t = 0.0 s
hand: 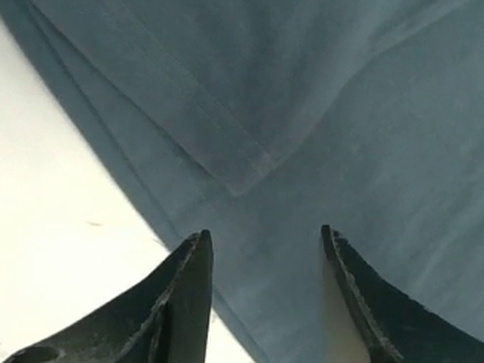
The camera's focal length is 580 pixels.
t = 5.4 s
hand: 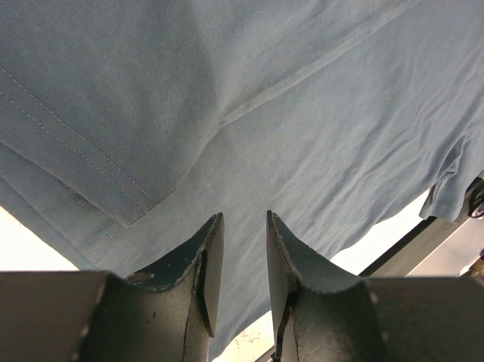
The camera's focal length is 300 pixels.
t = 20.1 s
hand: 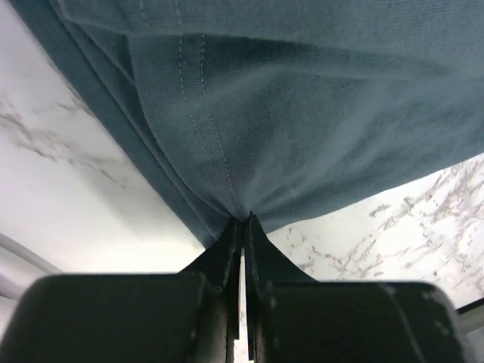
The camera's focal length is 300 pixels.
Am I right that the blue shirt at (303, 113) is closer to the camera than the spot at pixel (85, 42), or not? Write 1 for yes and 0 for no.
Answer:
0
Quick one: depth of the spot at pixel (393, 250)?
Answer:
Close to 23.2 centimeters.
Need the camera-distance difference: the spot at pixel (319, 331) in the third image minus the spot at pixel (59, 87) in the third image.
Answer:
That's about -6.2 centimeters.
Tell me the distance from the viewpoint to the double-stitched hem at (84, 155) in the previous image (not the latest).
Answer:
I'd estimate 13.2 centimeters.
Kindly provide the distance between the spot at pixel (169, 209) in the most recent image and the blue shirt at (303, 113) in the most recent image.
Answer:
About 7.4 centimeters.
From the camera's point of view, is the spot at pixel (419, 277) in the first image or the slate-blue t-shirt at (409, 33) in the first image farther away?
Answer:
The spot at pixel (419, 277) in the first image sits farther back.
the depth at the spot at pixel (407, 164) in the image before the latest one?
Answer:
The camera is 31.1 centimeters from the spot at pixel (407, 164) in the image before the latest one.
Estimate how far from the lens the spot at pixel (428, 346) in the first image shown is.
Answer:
Somewhere near 7.4 centimeters.
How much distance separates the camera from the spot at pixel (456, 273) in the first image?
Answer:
27.8 centimeters or so.
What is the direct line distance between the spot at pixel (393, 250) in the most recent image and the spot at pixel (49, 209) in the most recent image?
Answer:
It comes to 23.0 centimeters.
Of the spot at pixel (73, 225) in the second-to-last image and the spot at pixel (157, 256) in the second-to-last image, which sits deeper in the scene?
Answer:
My answer is the spot at pixel (157, 256) in the second-to-last image.
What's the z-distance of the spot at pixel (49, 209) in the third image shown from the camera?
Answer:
I'd say 11.9 centimeters.
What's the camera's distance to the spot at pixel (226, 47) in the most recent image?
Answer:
Its depth is about 9.8 centimeters.
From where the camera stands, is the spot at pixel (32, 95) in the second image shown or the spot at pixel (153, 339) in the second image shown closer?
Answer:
The closer one is the spot at pixel (153, 339) in the second image shown.
